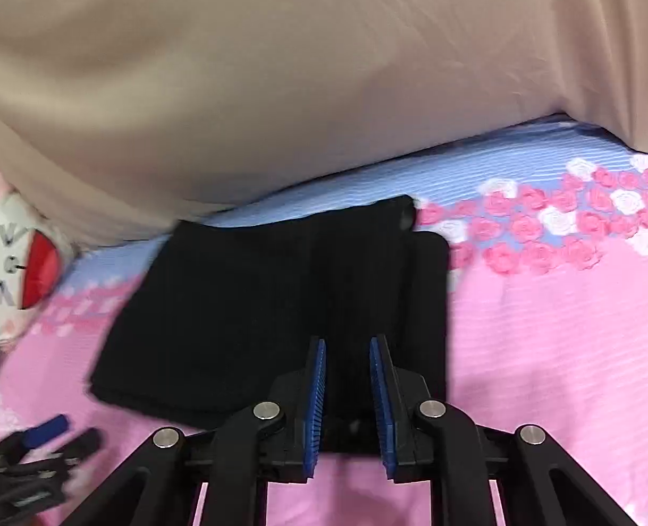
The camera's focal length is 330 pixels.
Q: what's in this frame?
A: A folded black cloth lies on a pink and blue floral bedspread in front of a large beige cushion, with black gripper jaws in the foreground.
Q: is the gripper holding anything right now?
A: No, the jaws are open with nothing gripped between them.
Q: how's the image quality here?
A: Fairly clear, with soft, even lighting
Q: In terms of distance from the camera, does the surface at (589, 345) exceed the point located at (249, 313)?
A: no
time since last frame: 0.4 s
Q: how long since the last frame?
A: 0.4 s
